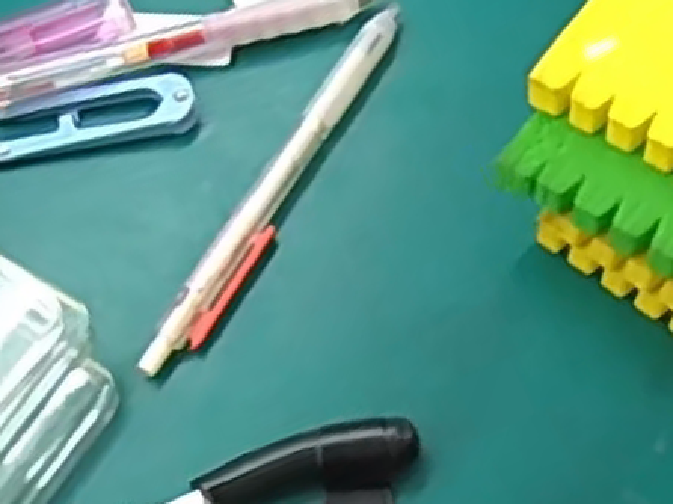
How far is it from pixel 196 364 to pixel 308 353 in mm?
32

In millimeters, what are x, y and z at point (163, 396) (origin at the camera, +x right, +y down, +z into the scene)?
(-49, 41, 320)

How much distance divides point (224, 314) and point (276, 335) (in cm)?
1.7

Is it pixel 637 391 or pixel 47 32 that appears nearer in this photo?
pixel 637 391

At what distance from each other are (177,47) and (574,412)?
167mm

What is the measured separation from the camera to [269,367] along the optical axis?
0.322 m

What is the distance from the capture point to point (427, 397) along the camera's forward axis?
0.316 meters

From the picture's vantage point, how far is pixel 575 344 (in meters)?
0.318

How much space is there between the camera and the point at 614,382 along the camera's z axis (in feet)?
1.027

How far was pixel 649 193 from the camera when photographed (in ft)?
0.962

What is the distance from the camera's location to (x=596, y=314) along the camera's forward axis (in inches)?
12.65

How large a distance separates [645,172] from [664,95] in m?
0.021

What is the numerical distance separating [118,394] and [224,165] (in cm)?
7.9

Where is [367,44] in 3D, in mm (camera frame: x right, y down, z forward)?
(10, -66, 356)

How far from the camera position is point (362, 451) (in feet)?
0.969

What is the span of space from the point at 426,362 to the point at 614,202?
2.73 inches

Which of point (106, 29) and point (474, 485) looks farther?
point (106, 29)

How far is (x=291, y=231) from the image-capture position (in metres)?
0.336

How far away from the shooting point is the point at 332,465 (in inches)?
11.59

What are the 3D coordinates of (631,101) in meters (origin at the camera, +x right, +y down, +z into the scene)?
(0.077, -0.039, 0.294)

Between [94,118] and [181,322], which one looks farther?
[94,118]
